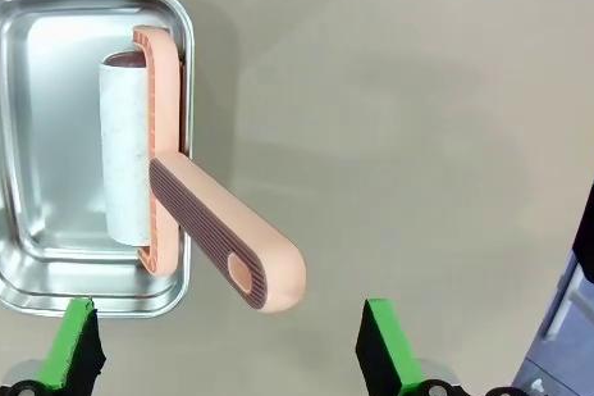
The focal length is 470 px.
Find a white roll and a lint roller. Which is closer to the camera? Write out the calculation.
White roll: pixel (124, 85), depth: about 22.1 cm
Lint roller: pixel (260, 263), depth: about 14.3 cm
Comparison: 14.3 < 22.1
Closer to the camera: lint roller
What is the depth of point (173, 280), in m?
0.265
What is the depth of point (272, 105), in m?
0.281
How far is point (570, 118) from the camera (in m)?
0.304
